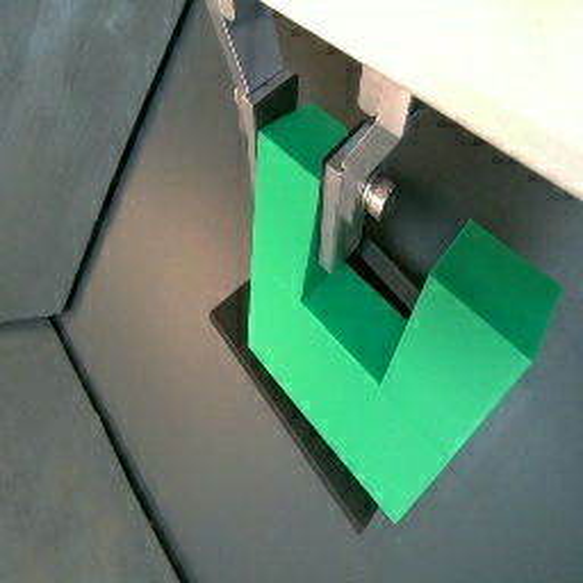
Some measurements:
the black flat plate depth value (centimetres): 21
